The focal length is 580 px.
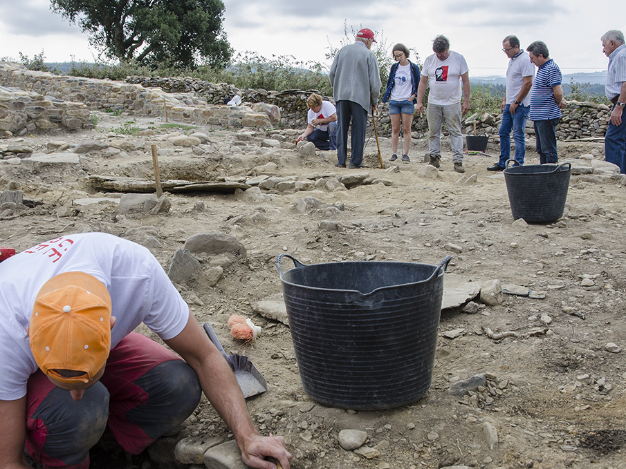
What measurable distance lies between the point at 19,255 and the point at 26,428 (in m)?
0.60

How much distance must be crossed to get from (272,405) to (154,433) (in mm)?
492

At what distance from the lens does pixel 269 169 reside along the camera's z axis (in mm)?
7551

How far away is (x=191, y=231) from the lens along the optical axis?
4505mm

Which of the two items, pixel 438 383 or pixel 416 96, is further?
pixel 416 96

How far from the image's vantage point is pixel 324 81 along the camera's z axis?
15.6m

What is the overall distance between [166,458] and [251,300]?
50.4 inches

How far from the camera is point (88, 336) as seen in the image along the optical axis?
1604 mm

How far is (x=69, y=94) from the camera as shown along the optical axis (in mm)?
12354

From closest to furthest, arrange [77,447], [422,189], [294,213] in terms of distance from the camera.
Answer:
[77,447]
[294,213]
[422,189]

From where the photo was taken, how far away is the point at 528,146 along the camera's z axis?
1115 cm

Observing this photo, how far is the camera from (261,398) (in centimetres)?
248

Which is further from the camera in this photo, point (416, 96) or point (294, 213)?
point (416, 96)

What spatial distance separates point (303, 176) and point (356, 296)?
5073 mm

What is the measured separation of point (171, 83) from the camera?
14441 millimetres

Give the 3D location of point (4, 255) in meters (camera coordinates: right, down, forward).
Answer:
(-1.88, 0.13, 3.46)

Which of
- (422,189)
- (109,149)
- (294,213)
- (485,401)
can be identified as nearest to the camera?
(485,401)

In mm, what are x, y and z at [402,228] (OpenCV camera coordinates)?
(720, -47, 4714)

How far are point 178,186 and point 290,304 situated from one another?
3827 millimetres

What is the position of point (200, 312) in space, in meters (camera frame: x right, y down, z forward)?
(-0.65, 0.45, 3.30)

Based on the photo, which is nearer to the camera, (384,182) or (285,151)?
(384,182)

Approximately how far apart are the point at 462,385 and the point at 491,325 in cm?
72

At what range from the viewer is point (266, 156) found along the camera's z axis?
8.07 meters
